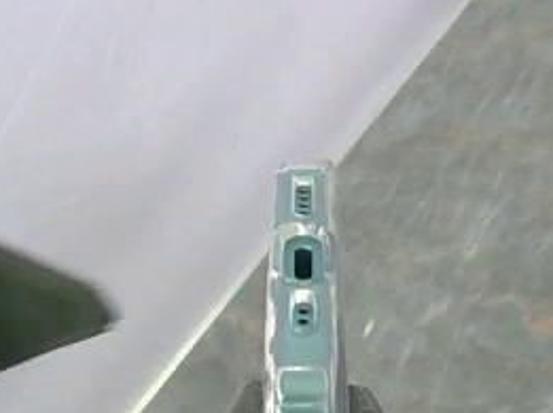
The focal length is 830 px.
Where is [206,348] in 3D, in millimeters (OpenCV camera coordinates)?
(-55, 112, 650)

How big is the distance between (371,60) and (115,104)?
0.236 meters

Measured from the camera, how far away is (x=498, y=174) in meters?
0.553

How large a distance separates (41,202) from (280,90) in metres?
0.219

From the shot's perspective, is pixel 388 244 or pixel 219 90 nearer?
pixel 388 244

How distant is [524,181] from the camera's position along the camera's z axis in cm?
53.4

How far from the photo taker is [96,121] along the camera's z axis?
655 mm

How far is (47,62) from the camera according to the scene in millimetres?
626

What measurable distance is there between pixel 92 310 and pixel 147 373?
0.469m

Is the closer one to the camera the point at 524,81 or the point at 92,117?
the point at 524,81

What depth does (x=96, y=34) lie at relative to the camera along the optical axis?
25.02 inches

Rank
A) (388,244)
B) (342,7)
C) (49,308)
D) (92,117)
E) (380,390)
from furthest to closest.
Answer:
1. (342,7)
2. (92,117)
3. (388,244)
4. (380,390)
5. (49,308)

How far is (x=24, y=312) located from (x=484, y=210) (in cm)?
37.1

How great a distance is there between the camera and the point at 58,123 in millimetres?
642

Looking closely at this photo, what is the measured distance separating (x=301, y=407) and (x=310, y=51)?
63.8 cm

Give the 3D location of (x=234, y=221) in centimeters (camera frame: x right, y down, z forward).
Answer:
(-3.6, 1.4, 73.5)

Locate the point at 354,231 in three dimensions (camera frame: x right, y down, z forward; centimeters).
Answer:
(5.9, 2.0, 61.5)

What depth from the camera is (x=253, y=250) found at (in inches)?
29.28

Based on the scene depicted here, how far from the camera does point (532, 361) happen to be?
0.449m

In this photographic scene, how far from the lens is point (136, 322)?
72.3 cm

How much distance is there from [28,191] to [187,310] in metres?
0.169

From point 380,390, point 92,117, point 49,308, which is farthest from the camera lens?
point 92,117

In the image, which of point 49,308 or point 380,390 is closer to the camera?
point 49,308
